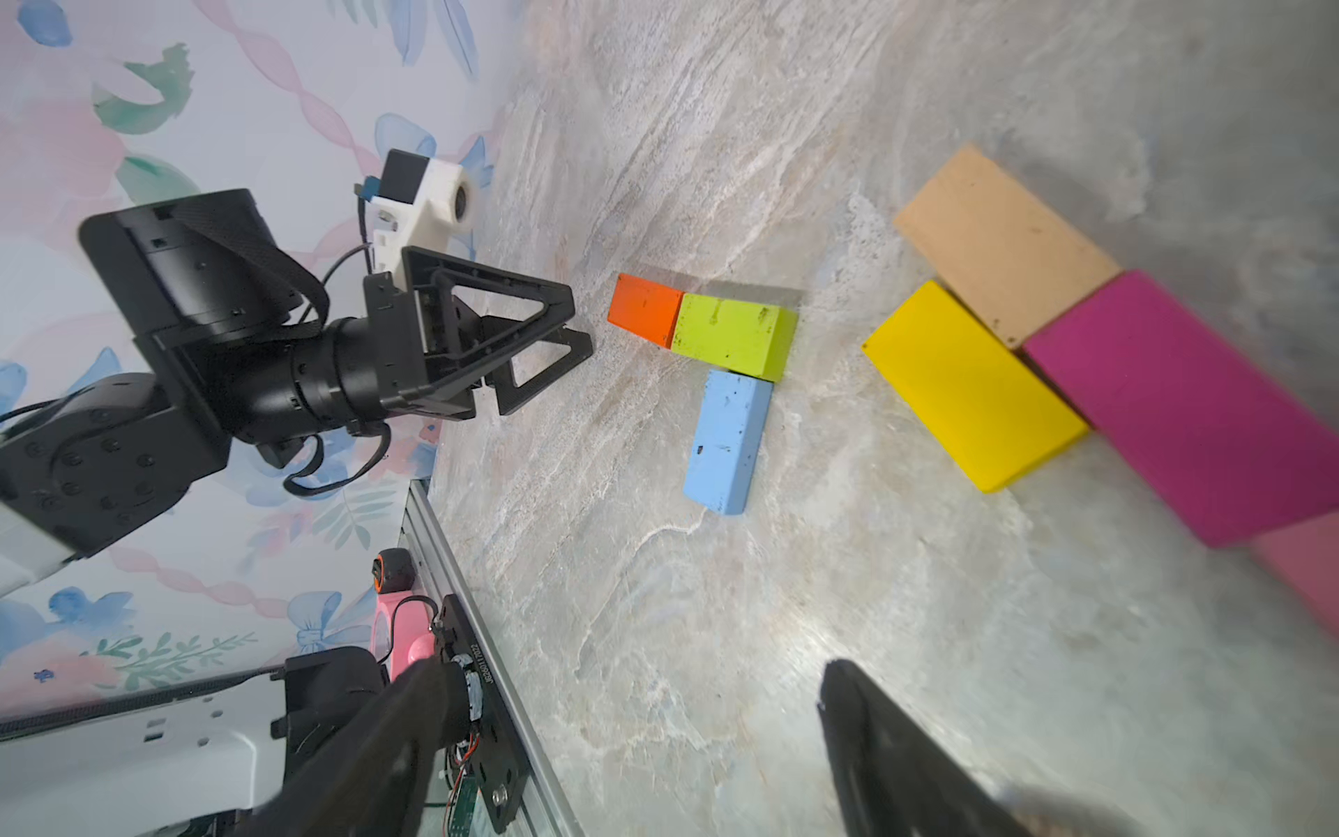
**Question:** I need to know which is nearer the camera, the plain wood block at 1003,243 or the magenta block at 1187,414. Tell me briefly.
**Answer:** The closer one is the magenta block.

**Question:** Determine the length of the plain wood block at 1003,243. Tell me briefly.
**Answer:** I'd put the plain wood block at 1003,243 at 5.9 centimetres.

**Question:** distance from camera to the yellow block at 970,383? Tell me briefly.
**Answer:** Close to 14.7 centimetres.

